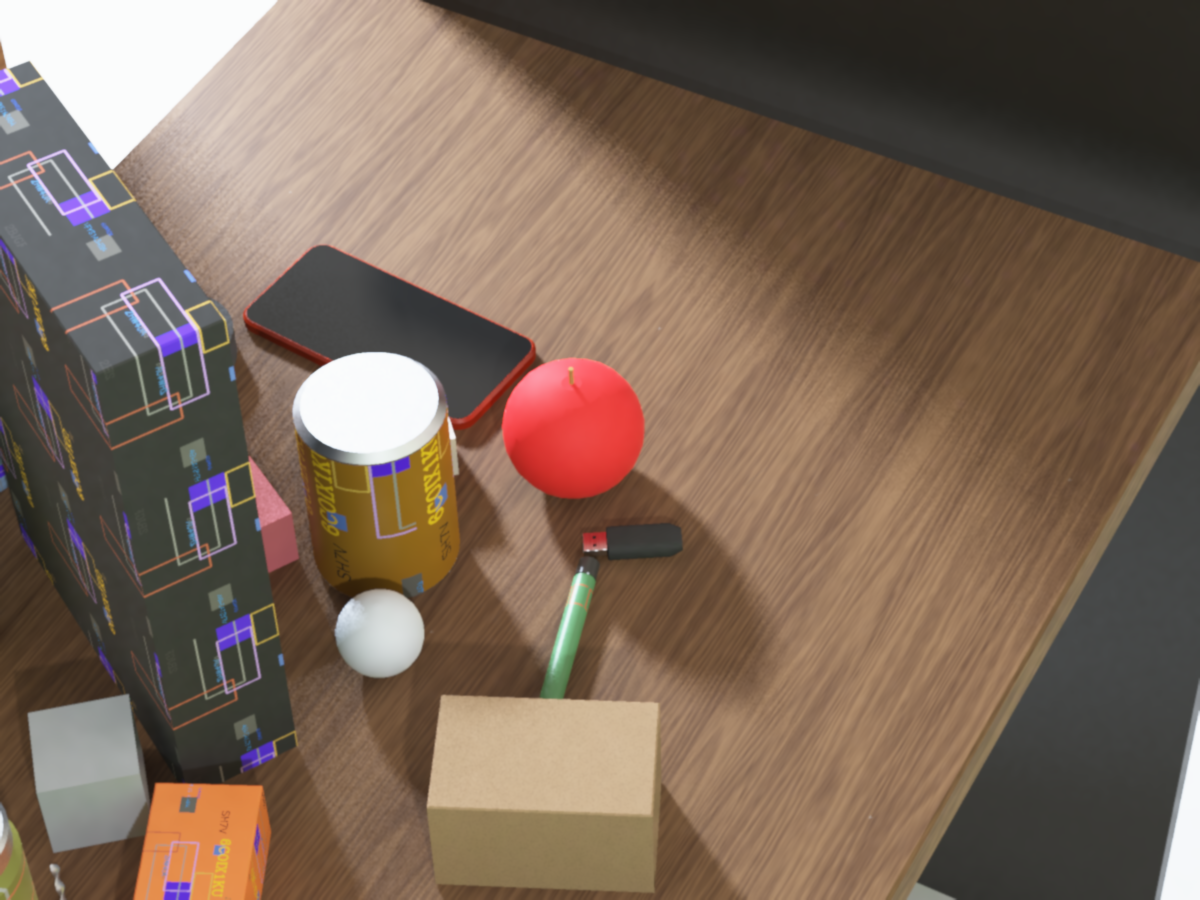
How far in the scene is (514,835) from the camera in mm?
1302

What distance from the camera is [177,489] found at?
1229mm

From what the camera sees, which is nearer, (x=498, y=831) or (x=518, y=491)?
(x=498, y=831)

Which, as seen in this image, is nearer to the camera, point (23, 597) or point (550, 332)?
point (23, 597)

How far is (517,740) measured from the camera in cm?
131.4

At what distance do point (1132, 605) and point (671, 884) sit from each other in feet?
2.10

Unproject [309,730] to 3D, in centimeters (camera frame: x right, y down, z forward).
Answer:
(-14.0, 13.5, 139.7)

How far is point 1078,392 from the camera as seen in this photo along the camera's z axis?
5.037ft

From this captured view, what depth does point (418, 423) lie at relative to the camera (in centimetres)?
138.1

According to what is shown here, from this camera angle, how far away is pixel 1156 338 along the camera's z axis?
1561mm

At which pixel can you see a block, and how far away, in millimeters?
(89, 773), 1325 millimeters

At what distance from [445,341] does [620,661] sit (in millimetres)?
234

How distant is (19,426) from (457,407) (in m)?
0.26

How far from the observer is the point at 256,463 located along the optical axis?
151.6cm

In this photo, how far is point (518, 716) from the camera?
1323 millimetres

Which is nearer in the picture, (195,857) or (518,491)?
(195,857)

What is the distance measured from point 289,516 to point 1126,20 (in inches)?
20.66

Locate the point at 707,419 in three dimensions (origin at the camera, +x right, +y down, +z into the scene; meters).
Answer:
(0.057, -0.016, 1.529)
